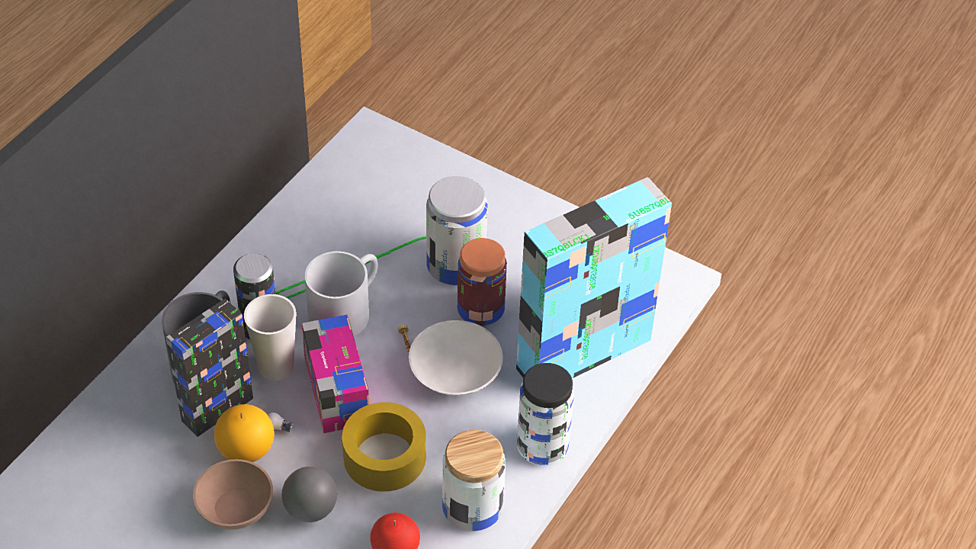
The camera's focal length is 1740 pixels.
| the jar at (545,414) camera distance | 2.21 m |
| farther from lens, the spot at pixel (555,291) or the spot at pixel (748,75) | The spot at pixel (748,75) |
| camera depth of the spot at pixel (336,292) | 2.48 m |
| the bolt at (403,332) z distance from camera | 2.43 m |
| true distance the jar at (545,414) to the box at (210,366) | 0.44 m |
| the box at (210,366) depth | 2.24 m |
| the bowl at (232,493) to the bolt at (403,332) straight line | 0.34 m |
